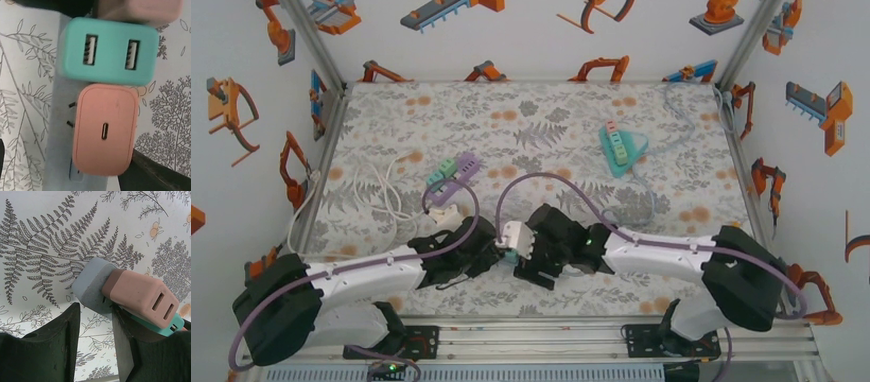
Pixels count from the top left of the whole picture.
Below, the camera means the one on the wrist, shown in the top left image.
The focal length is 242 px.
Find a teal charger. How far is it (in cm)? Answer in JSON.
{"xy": [110, 52], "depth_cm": 10.0}
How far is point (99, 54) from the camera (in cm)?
10.0
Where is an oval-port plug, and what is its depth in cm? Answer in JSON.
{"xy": [106, 130], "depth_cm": 11.2}
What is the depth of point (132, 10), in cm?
9.5
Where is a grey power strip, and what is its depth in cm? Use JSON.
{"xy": [59, 181], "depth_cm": 15.9}
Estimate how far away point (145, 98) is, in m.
0.18
